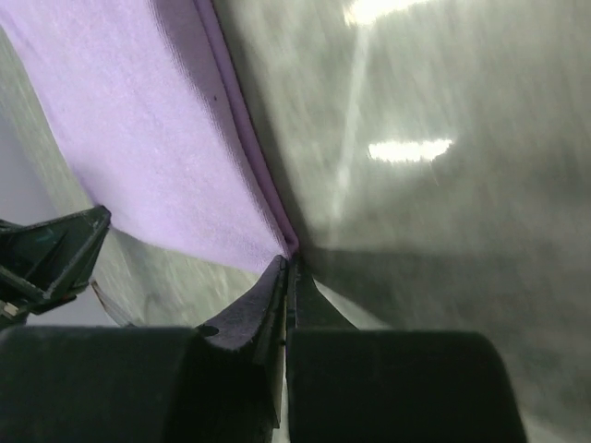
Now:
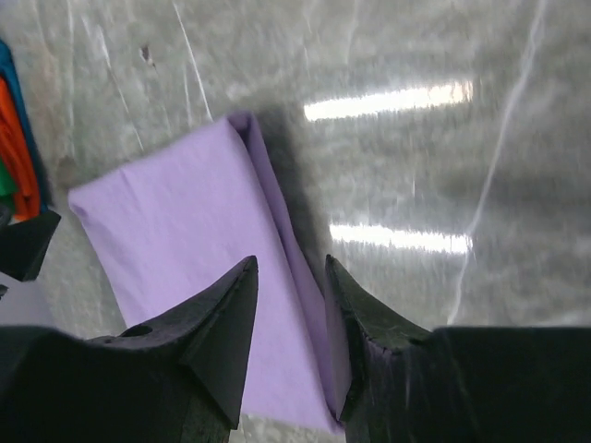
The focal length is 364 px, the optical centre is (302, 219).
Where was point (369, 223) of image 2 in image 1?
out of view
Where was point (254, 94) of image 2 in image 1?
out of view
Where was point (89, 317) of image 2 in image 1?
[32, 128]
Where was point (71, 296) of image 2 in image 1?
[15, 110]
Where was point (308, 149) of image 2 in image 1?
out of view
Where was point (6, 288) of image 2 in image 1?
out of view
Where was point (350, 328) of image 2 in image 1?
on the gripper
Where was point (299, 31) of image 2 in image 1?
out of view
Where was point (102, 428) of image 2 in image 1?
on the gripper
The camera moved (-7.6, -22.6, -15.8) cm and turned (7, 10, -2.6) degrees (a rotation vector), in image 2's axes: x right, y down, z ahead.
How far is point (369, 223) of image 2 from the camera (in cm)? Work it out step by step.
Same point in image 1: out of view, so can't triangulate
Depth ≈ 20.0 cm
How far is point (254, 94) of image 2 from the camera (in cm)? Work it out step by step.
Same point in image 1: out of view, so can't triangulate
Depth ≈ 21.7 cm
